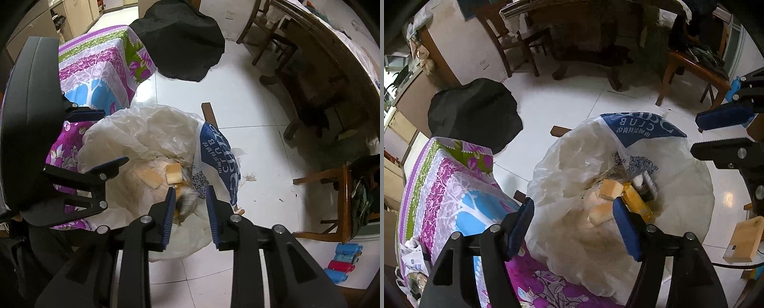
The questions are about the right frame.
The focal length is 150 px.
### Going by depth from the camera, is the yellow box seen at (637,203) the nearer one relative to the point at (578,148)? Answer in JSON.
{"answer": false}

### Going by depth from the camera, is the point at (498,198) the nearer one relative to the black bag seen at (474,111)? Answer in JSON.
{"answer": true}

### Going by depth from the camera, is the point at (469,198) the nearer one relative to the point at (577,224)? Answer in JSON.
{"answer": true}

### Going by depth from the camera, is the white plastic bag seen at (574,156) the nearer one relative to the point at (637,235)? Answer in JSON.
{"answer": false}

